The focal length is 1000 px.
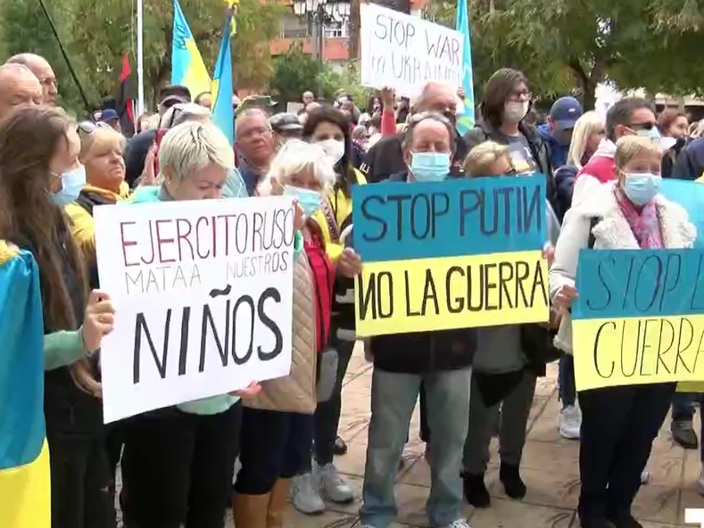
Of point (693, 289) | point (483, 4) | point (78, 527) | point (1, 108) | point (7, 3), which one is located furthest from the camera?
point (7, 3)

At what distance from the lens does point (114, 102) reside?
26.4 m

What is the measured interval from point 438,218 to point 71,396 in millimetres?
1946

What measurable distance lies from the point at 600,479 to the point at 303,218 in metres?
2.01

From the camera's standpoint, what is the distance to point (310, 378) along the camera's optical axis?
3.83 metres

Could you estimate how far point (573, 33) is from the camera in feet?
63.3

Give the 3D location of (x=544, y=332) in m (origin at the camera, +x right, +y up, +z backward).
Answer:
(0.96, -0.34, -5.02)

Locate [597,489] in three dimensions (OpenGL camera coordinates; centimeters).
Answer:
(116, -106, -476)

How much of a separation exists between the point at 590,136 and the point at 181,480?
367cm

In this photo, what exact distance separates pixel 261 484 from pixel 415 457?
1951 mm

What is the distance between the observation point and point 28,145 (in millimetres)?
2833

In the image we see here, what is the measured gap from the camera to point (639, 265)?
4547 millimetres

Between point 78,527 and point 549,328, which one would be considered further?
point 549,328

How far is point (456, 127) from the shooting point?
594 centimetres

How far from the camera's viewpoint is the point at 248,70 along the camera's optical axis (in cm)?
3821

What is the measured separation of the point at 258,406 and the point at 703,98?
824 inches

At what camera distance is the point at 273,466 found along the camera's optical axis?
3996 millimetres

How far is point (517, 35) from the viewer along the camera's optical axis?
2030cm

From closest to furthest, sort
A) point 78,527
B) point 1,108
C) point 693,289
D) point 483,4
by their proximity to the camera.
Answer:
point 78,527 < point 1,108 < point 693,289 < point 483,4

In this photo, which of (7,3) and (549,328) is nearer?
(549,328)

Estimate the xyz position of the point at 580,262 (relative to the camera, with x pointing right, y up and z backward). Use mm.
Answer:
(1007, 5, -4467)

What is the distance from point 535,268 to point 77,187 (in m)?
2.21

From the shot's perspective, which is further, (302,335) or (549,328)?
(549,328)
